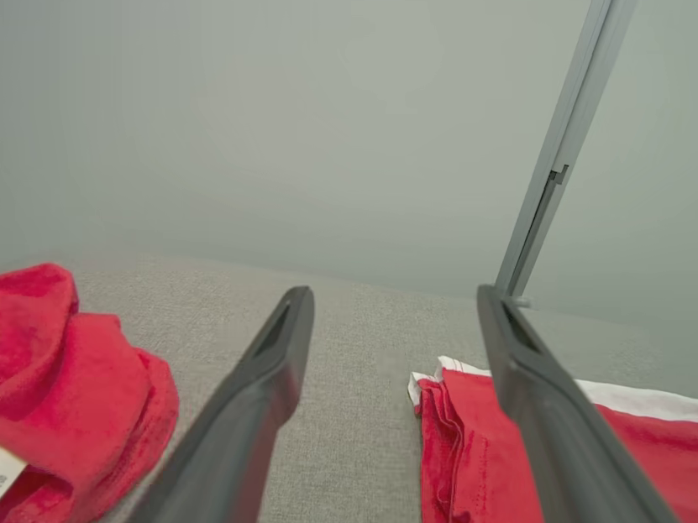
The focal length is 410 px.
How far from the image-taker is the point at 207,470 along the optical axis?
0.066 m

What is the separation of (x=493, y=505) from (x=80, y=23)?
740 millimetres

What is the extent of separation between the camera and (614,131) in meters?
0.627

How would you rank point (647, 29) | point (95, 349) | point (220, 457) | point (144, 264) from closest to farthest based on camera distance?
point (220, 457) < point (95, 349) < point (144, 264) < point (647, 29)

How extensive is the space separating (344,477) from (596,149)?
26.01 inches

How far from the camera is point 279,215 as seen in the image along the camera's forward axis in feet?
2.329

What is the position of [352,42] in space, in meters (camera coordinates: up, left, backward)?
(0.317, -0.004, -0.587)

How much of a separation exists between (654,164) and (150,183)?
2.756 feet

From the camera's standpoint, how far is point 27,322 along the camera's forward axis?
23.7 centimetres

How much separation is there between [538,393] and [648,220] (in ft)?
2.653

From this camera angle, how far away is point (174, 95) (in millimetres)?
629

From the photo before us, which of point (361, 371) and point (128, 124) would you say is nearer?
point (361, 371)

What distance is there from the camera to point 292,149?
659 millimetres

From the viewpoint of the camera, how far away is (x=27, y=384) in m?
0.205

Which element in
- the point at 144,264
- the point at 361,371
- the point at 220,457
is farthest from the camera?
the point at 144,264

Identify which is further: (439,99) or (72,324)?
(439,99)

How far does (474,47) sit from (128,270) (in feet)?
1.755

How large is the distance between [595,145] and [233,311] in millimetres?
623

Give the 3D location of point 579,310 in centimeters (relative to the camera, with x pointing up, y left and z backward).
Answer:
(-9.9, -45.8, -78.0)

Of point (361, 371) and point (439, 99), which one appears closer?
point (361, 371)

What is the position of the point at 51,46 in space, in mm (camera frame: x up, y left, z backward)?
(302, 416, -604)

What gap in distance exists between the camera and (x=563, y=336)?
16.13 inches

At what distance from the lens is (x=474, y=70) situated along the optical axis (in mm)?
594
